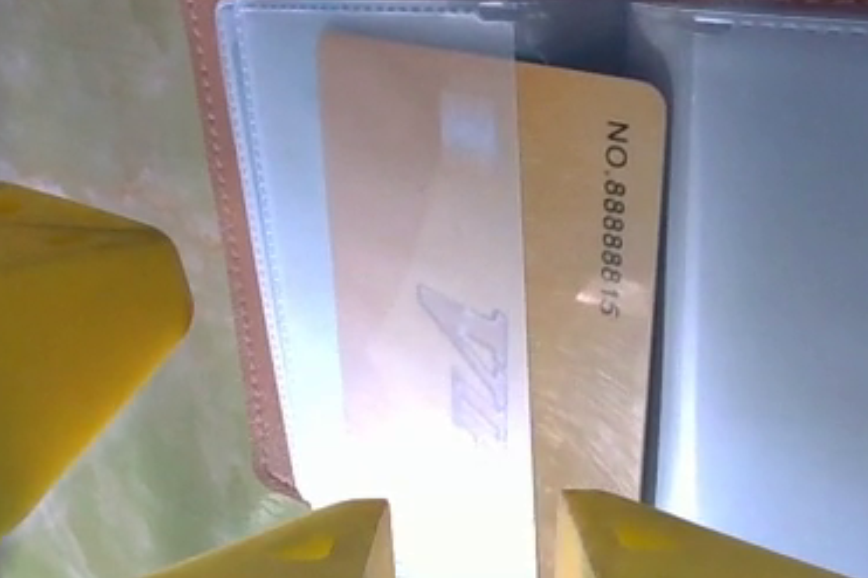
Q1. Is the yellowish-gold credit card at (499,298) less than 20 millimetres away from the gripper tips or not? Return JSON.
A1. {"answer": false}

